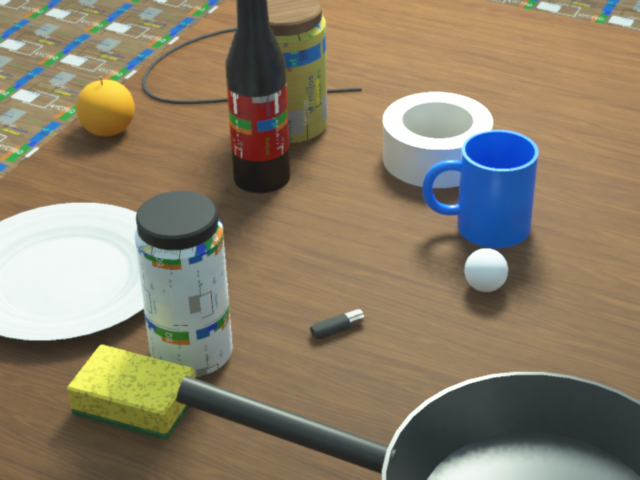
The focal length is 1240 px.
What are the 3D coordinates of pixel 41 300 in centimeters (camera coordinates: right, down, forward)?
(-25.8, 5.6, 115.2)

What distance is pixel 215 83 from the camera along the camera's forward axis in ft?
4.86

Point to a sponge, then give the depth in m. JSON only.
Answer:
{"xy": [129, 392], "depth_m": 1.011}

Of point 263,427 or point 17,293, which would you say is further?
point 17,293

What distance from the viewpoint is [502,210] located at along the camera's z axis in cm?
118.3

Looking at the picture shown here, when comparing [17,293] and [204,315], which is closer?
[204,315]

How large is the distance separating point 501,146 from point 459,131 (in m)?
0.14

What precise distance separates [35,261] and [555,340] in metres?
0.50

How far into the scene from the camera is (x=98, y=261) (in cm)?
119.8

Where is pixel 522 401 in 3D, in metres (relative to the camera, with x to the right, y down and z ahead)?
(0.163, 0.130, 1.002)

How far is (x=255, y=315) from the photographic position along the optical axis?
1.14 metres

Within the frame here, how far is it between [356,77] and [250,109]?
0.28 meters

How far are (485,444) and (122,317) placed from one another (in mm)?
344

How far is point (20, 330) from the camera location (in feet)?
3.62

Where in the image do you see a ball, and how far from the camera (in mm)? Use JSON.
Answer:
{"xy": [486, 270], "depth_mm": 1130}

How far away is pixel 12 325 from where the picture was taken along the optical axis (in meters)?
1.11

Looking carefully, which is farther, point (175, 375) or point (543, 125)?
point (543, 125)

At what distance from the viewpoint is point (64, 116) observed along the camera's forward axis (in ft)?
9.77

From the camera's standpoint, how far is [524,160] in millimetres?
1214
